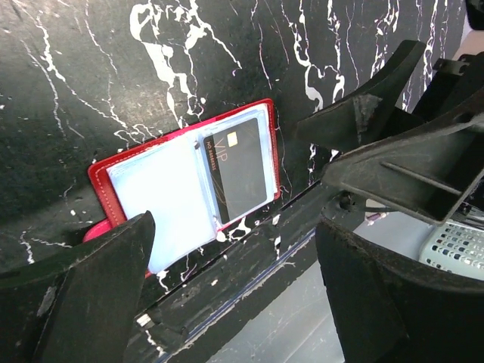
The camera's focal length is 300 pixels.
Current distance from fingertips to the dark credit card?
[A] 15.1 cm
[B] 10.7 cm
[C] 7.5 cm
B
